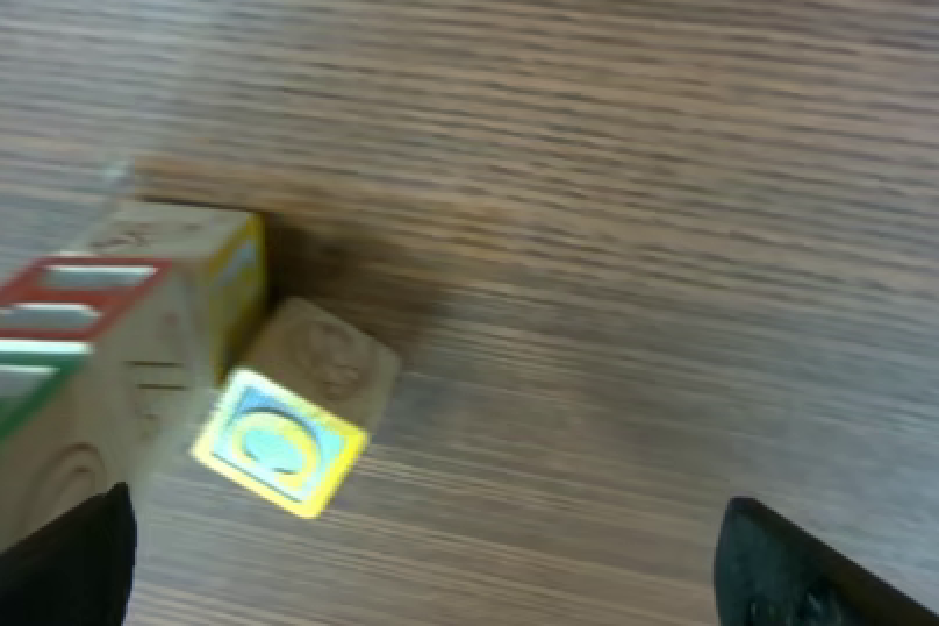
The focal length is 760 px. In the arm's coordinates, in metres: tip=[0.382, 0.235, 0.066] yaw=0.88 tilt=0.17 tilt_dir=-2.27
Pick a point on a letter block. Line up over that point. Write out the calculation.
Letter block: at (305, 394)
Going straight down, the gripper lands at: (485, 274)
Error right in the picture ≈ -0.032 m
Error up in the picture ≈ -0.016 m
Picture right, in the arm's axes = (cos(yaw), sin(yaw)) = (cos(0.88), sin(0.88)) = (0.637, 0.771)
Picture up, in the arm's axes = (-sin(yaw), cos(yaw)) = (-0.771, 0.637)
Move = error right × picture right + error up × picture up = -0.032 × (0.637, 0.771) + (-0.016) × (-0.771, 0.637) = (-0.008, -0.035) m
Goal = tip + move = (0.382, 0.235) + (-0.008, -0.035) = (0.374, 0.200) m
Distance to move = √((-0.008)² + (-0.035)²) = 0.036 m
Lined up before moving (within 0.02 m)? 0.036 ≥ 0.02, so no
